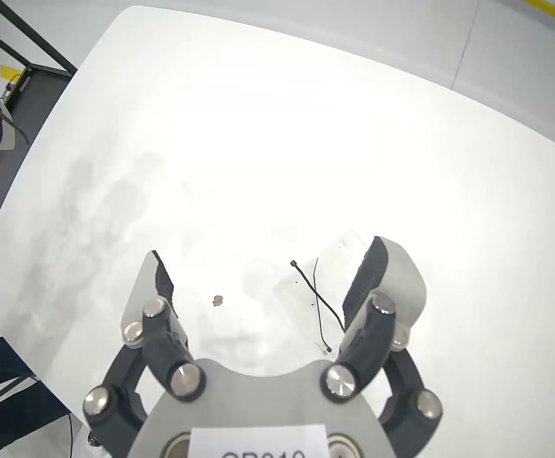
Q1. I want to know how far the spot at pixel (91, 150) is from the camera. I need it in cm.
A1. 29.4 cm.

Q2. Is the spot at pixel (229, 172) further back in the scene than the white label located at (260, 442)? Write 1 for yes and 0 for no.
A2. 1

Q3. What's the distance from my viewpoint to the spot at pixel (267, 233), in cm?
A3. 24.2 cm.

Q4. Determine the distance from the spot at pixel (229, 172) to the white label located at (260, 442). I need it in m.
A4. 0.250 m.

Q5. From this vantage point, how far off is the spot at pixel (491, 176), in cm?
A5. 21.5 cm.

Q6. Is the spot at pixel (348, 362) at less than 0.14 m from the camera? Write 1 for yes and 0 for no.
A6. 1

